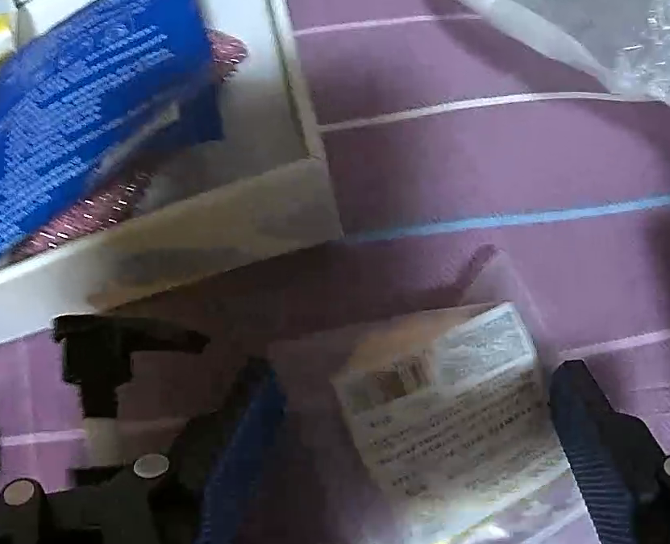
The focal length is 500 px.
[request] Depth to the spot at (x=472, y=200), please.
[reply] Somewhere near 14.2 centimeters.
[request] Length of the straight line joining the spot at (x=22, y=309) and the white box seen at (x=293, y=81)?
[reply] Just about 9.8 centimeters.
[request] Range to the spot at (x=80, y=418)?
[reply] 13.1 centimeters from the camera.
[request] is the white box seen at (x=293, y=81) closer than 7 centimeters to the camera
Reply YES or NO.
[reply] NO
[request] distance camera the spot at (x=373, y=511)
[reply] It's roughly 11.6 centimeters from the lens.
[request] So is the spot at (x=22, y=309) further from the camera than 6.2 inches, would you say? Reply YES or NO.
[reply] NO
